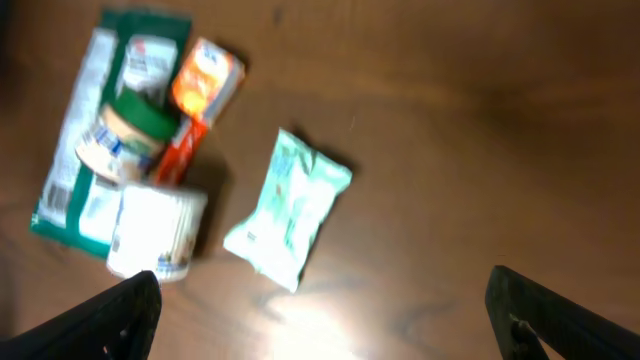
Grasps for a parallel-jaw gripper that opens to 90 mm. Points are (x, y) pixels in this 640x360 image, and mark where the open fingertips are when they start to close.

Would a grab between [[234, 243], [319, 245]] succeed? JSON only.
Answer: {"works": false, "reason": "slips"}

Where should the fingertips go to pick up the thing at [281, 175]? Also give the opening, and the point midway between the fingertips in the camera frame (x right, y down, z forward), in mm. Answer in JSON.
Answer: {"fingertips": [[258, 194], [328, 237]], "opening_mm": 84, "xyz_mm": [-25, 37, 324]}

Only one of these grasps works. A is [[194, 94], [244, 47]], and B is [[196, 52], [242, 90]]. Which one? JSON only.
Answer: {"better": "B", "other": "finger_hits_object"}

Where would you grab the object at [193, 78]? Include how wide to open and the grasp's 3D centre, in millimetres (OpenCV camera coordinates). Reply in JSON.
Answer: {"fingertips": [[208, 131], [240, 58]], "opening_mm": 88, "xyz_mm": [-102, -92, 356]}

